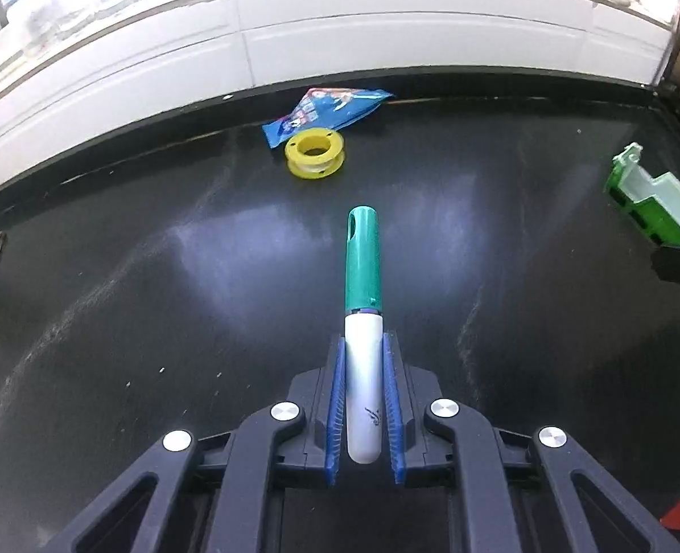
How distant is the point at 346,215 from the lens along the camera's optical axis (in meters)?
0.298

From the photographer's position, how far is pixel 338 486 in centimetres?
19.7

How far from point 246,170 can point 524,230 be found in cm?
27.5

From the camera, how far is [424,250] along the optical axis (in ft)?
0.907

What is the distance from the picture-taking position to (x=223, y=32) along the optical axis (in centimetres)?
27.8

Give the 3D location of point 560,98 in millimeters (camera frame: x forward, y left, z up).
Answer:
(380, -314, 252)

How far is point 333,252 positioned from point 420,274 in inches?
2.81

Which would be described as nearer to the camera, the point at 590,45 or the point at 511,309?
the point at 511,309

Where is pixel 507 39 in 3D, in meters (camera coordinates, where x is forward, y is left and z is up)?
(0.316, -0.202, 0.287)

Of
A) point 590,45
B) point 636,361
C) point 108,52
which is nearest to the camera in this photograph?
point 636,361

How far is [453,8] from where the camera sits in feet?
0.931

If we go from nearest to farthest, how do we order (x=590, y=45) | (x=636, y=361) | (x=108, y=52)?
(x=636, y=361), (x=108, y=52), (x=590, y=45)

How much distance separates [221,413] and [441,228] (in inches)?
8.97

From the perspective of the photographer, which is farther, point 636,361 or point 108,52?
point 108,52

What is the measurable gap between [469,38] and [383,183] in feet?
0.719

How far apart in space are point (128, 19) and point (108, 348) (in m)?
0.319

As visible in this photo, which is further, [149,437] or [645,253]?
[645,253]

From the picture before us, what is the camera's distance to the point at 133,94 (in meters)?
0.309

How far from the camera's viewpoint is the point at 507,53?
33.5 centimetres

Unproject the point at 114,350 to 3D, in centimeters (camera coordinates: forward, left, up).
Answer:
(24.8, 19.1, -6.5)

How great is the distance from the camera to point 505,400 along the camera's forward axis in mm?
214

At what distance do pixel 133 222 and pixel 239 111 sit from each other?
0.170m

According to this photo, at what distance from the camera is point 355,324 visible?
122mm
